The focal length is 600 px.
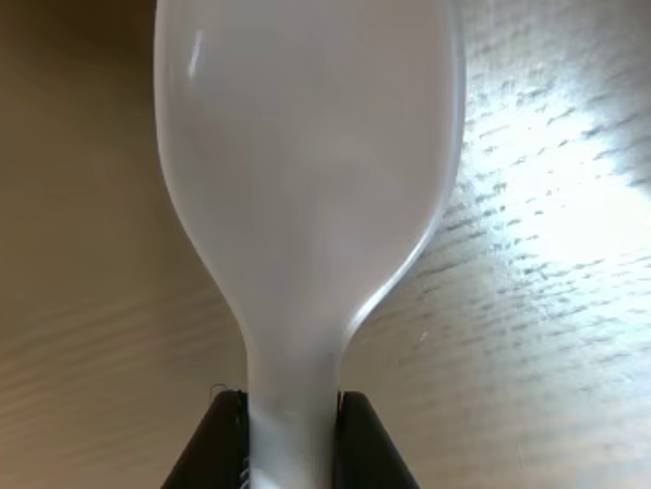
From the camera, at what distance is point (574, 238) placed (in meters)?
0.137

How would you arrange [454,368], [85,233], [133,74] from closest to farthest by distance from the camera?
1. [133,74]
2. [85,233]
3. [454,368]

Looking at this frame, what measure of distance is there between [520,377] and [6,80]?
143 millimetres

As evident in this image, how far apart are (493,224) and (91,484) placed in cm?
16.0

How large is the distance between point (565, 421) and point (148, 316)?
4.63 inches

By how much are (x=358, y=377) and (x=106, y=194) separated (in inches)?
3.23

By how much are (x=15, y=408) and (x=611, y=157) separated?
0.583ft

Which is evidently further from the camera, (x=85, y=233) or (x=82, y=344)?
(x=82, y=344)

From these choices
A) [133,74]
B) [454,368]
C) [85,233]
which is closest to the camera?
[133,74]

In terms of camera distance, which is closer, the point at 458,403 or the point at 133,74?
the point at 133,74

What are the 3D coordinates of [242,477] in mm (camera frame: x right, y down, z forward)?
(-11, 29, 76)

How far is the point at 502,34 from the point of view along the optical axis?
4.36 inches

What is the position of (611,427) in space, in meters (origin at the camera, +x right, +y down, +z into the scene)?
(0.079, 0.050, 0.173)

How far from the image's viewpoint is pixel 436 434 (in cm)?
17.8

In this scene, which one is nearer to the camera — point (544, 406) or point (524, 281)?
point (524, 281)

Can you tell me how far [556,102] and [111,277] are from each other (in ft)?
0.359

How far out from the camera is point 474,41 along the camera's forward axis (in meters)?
0.112

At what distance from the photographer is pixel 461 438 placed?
178 mm

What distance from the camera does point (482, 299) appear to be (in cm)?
14.8

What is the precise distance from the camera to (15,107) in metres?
0.122

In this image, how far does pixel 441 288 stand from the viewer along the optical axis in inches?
5.77

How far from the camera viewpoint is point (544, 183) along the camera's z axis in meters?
0.129

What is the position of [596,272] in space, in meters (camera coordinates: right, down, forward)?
(0.062, 0.006, 0.142)
